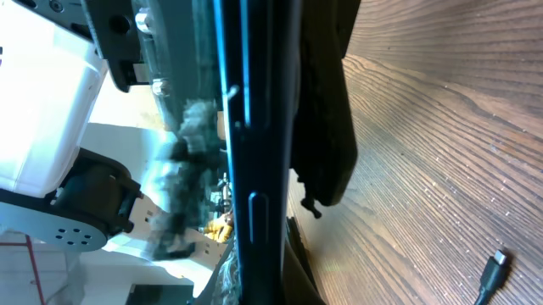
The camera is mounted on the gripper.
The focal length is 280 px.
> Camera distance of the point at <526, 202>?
6.8 inches
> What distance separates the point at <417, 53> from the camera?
11.2 inches
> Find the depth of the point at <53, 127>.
8.5 inches
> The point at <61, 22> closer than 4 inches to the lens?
no
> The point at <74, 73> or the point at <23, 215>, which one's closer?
the point at <74, 73>
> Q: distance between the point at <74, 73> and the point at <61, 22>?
1.4 inches
